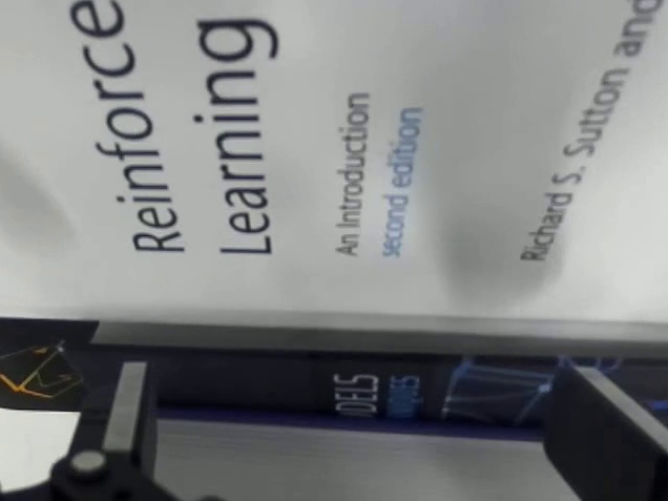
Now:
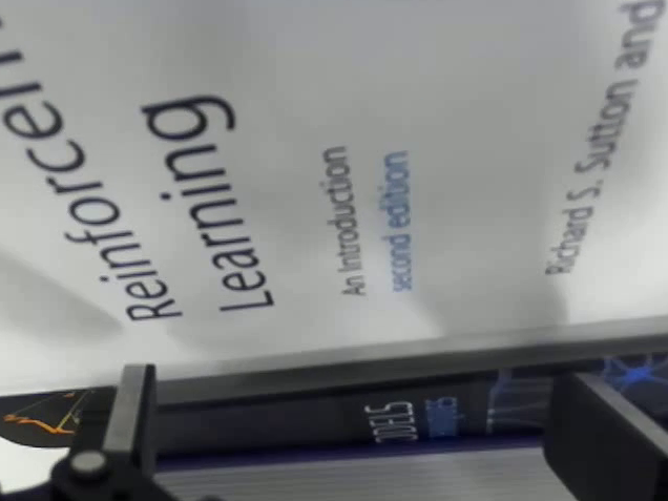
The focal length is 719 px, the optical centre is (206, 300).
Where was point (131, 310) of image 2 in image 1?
[138, 238]
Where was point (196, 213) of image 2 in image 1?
[222, 142]
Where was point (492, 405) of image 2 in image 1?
[450, 392]
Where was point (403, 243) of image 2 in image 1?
[401, 204]
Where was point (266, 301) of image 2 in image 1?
[264, 248]
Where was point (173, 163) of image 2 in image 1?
[213, 84]
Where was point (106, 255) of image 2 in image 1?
[129, 173]
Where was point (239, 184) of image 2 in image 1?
[267, 117]
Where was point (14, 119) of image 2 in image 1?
[80, 13]
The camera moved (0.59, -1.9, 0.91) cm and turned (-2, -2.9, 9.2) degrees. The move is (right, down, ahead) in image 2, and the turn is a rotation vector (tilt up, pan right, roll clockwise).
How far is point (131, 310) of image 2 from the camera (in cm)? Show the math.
Same point in image 1: (138, 238)
Lens distortion: small
With the camera's turn undone = (138, 238) rotated by (2, 2.9, -9.2) degrees = (163, 222)
Parallax in y = 222 - 310 = -88 px
Pixels from centre = 222 - 300 = -78 px
Depth = (focal length * move down - pixels from centre * move ahead) / parallax = (719 * (-1.9) - (-78) * 0.91) / (-88) = (-1366.1 - (-70.98)) / (-88) = -1295.12 / (-88) = 14.7 cm
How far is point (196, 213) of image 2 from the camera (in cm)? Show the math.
Same point in image 1: (222, 142)
Lens distortion: small
With the camera's turn undone = (222, 142) rotated by (2, 2.9, -9.2) degrees = (231, 112)
Parallax in y = 112 - 213 = -101 px
Pixels from centre = 112 - 300 = -188 px
Depth = (focal length * move down - pixels from centre * move ahead) / parallax = (719 * (-1.9) - (-188) * 0.91) / (-101) = (-1366.1 - (-171.08)) / (-101) = -1195.02 / (-101) = 11.8 cm
